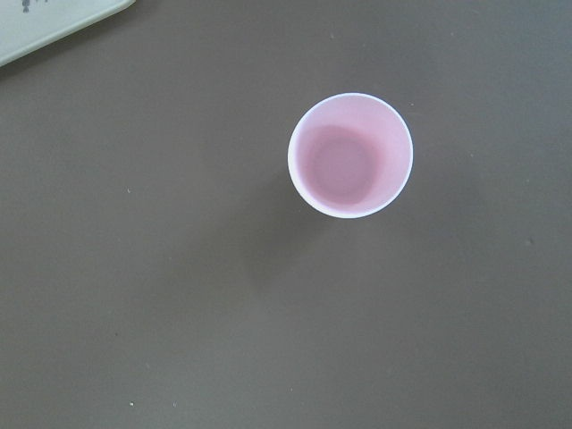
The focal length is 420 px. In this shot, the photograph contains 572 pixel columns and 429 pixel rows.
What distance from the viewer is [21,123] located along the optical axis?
1.165ft

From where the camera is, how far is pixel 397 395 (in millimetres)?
340

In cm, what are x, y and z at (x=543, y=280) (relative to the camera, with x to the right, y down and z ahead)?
(20.5, 5.0, 33.0)

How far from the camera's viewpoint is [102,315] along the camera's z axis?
356 millimetres

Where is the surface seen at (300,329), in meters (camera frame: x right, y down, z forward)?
(0.012, 0.093, 0.344)

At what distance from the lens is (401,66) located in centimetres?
33.3

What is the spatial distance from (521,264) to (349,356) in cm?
15.6

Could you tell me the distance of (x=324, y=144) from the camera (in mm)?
338

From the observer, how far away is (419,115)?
33.3 cm

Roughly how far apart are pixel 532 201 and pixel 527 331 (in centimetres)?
10.4

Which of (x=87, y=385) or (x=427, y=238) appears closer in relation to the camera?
(x=427, y=238)

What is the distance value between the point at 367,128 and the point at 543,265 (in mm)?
180

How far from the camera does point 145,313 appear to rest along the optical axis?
1.158 feet

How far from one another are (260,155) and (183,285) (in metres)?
0.13

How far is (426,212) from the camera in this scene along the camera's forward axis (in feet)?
1.10

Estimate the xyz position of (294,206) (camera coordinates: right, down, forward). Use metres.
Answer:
(0.007, -0.009, 0.342)

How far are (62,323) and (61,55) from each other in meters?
0.23

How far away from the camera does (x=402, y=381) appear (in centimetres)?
33.9

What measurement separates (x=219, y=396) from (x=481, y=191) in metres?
0.27
